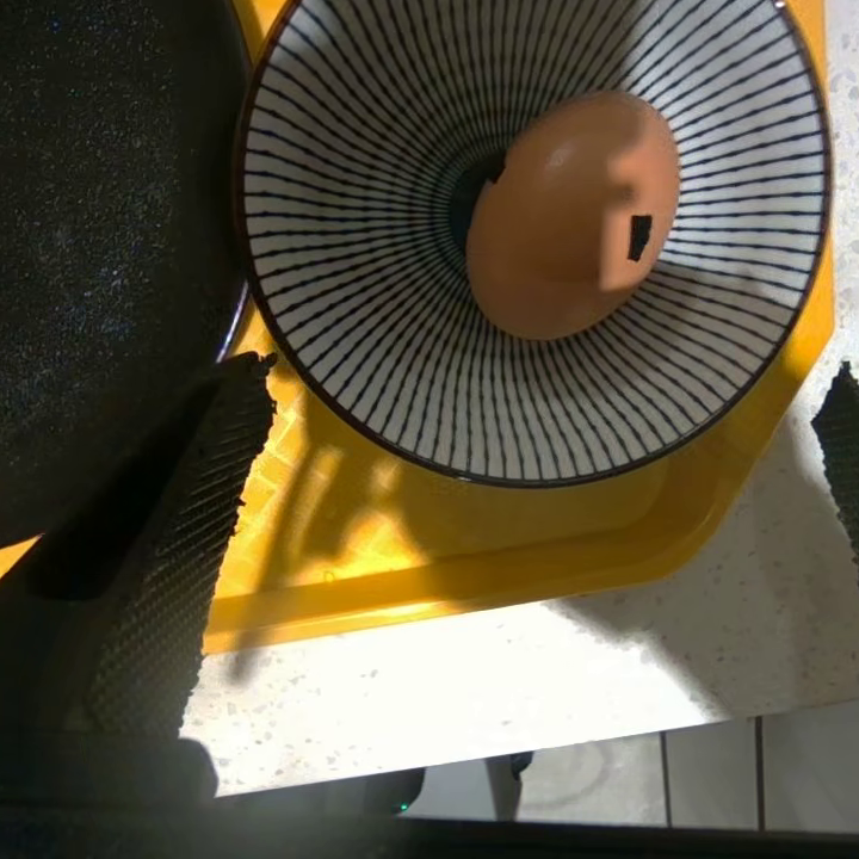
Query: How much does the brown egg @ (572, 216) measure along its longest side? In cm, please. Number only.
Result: 5.8
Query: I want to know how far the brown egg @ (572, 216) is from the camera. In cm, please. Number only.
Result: 16.3
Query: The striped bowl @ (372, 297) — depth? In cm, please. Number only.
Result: 17.9
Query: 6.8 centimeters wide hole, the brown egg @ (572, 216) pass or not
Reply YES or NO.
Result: YES.
